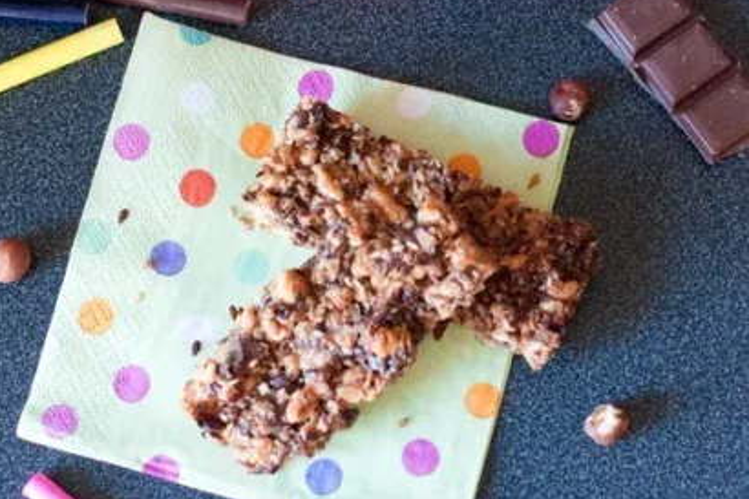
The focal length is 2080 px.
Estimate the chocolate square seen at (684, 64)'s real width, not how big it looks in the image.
2.3 centimeters.
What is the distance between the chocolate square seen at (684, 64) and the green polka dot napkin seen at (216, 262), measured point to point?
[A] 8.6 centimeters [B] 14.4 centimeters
B
